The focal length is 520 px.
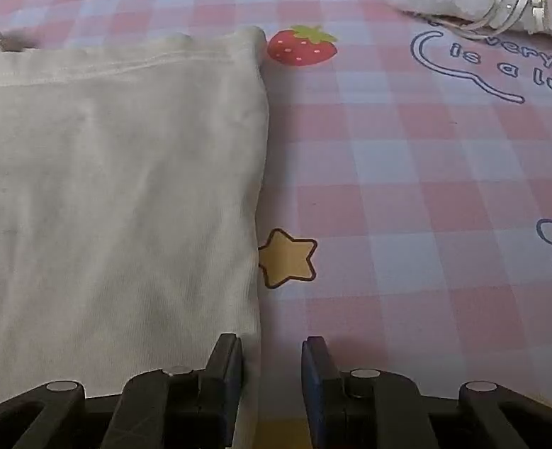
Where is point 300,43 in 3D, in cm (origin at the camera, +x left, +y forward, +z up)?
(-1.3, 27.7, 9.8)

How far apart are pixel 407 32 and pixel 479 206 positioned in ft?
0.423

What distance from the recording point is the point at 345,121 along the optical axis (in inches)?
9.35

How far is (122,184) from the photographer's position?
0.204 meters

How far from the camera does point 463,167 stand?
0.724ft

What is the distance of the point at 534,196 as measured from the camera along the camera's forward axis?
210 millimetres

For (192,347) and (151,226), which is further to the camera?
(151,226)

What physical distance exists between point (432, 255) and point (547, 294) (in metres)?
0.048

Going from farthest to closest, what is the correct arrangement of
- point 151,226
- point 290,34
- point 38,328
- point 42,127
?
point 290,34, point 42,127, point 151,226, point 38,328

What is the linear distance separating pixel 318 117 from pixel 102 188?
10.2 cm

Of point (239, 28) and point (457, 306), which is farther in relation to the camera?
point (239, 28)

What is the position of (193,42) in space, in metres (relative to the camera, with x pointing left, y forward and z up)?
(0.044, 0.267, 0.096)

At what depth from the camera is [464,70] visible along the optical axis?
0.264m

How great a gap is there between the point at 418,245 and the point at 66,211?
13.5cm

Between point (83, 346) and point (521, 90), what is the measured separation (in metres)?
0.241

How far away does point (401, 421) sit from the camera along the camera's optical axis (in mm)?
77

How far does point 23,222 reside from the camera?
0.621 feet

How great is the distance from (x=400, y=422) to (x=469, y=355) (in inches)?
4.02

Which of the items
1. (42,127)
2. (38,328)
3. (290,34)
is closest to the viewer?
(38,328)

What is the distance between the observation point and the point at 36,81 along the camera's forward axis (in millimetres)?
242

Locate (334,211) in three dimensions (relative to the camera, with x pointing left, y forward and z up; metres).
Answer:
(-0.023, 0.206, 0.005)

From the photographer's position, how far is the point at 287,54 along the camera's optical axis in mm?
271

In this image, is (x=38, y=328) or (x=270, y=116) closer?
(x=38, y=328)
